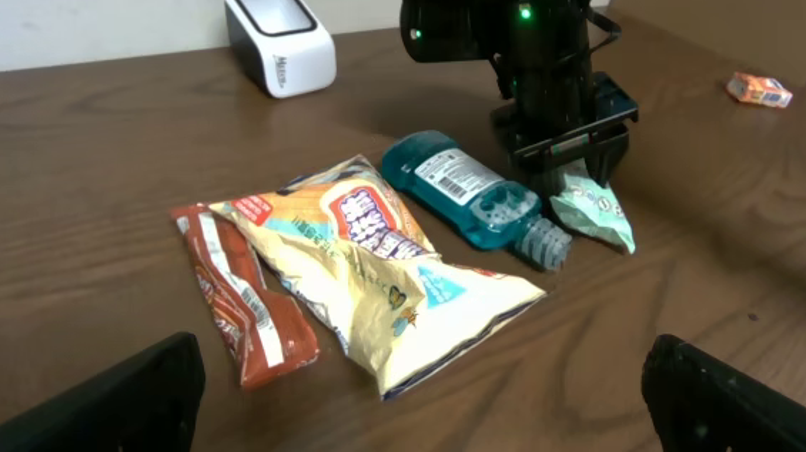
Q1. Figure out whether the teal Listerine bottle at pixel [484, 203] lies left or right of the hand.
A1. Right

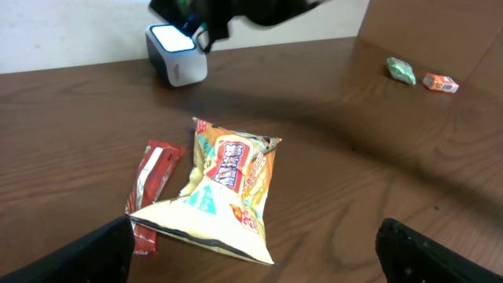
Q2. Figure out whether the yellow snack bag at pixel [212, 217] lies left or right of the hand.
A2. Left

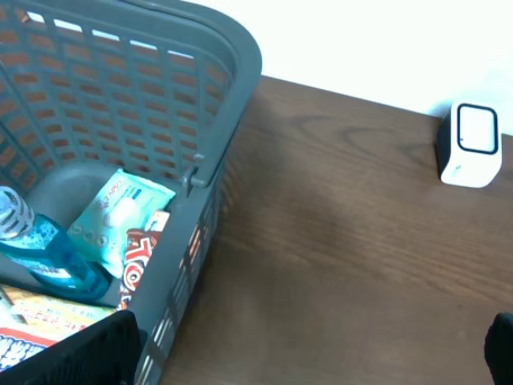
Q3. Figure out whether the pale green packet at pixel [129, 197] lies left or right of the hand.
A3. Left

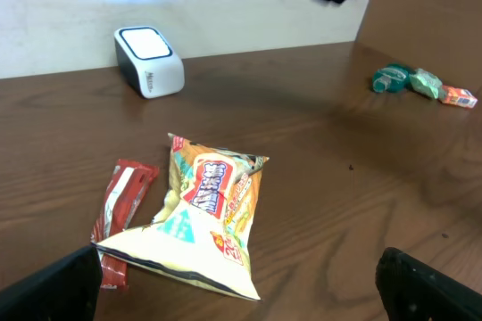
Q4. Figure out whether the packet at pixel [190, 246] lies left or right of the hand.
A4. Left

